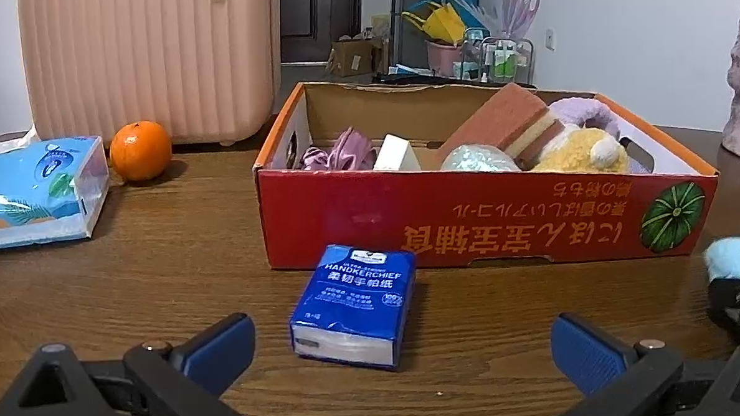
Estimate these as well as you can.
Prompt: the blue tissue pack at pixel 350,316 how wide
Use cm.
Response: 5.3 centimeters.

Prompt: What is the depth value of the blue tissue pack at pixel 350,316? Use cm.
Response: 22.0 centimeters.

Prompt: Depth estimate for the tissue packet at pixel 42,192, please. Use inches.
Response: 10.8 inches.

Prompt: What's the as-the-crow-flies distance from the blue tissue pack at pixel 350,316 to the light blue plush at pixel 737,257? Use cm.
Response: 24.2 centimeters.

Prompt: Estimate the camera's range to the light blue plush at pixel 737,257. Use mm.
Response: 242 millimeters.

